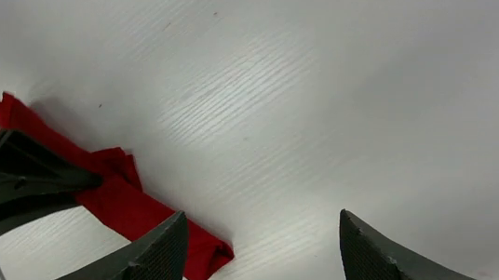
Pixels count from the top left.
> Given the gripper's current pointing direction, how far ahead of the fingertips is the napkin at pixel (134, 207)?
99 mm
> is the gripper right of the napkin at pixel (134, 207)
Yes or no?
Yes
